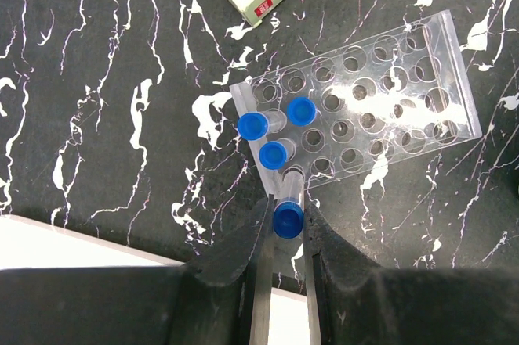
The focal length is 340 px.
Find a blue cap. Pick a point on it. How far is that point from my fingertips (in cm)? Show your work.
Where the fingertips would meet: at (287, 209), depth ~ 14.9 cm
Blue cap: at (288, 214), depth ~ 13.1 cm
Forward = object depth - fingertip depth = 13.1 - 14.9 = -1.8 cm
Right of the fingertips ~ 0.1 cm
Down from the fingertips ~ 0.0 cm
Straight-line distance = sqrt(forward**2 + right**2 + down**2) = sqrt((-1.8)**2 + 0.1**2 + 0.0**2) = 1.8 cm
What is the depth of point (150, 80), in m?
0.243
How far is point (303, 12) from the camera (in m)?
0.226
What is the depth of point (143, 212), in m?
0.259
